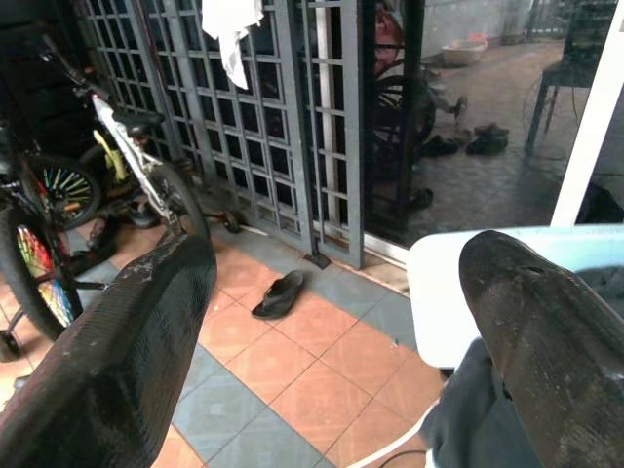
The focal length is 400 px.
which one closer to camera, the surface at (391, 409) or the surface at (292, 254)?
(A) the surface at (391, 409)
(B) the surface at (292, 254)
Answer:
A
which one closer to camera, the surface at (386, 370) or the surface at (350, 453)?
(A) the surface at (386, 370)
(B) the surface at (350, 453)
Answer:
B
which one closer to camera, the surface at (519, 319) or the surface at (387, 79)?
(A) the surface at (519, 319)
(B) the surface at (387, 79)
Answer:
A
Tell me the distance from the viewpoint to the surface at (392, 279).
(A) 2233 mm
(B) 3973 mm
(C) 1255 mm
Answer:
C
Give me the direct distance from the surface at (350, 453) to the surface at (387, 79).
(A) 931 mm
(B) 1833 mm
(C) 240 mm
(D) 473 mm
Answer:
A
